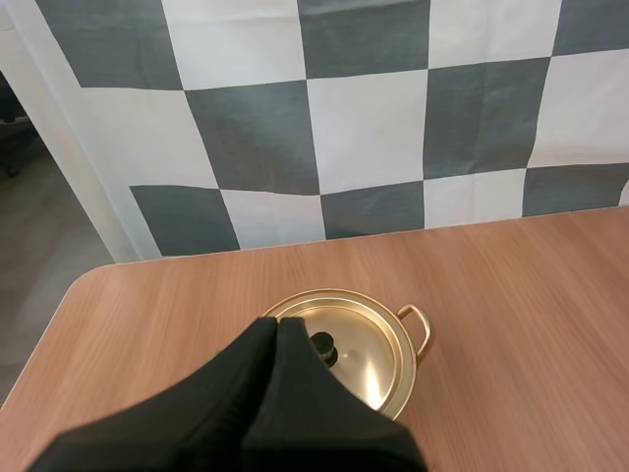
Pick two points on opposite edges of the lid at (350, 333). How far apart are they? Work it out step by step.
Physical size ≈ 14.9 cm
Edges: (304, 292), (411, 387)
Apparent size = sqrt((411 - 304)^2 + (387 - 292)^2) = 143 px
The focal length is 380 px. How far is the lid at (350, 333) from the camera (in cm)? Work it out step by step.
Distance from the camera = focal length * physical size / apparent size = 380 * 14.9 / 143 = 39.6 cm
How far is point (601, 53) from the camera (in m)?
0.475
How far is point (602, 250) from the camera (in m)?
0.533
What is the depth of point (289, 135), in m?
0.525
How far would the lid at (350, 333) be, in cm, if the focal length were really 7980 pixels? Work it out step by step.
Distance from the camera = focal length * physical size / apparent size = 7980 * 14.9 / 143 = 831.5 cm
